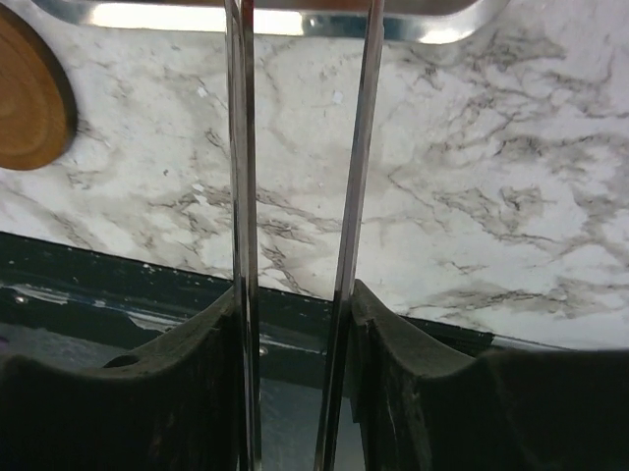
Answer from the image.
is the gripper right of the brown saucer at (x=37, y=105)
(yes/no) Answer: yes
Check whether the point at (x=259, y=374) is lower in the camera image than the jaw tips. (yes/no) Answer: Yes.
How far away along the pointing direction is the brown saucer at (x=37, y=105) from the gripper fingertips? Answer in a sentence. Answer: Along where the gripper points, the separation between its tips and the brown saucer at (x=37, y=105) is 140 millimetres.
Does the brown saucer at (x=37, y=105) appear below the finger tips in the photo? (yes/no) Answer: No.
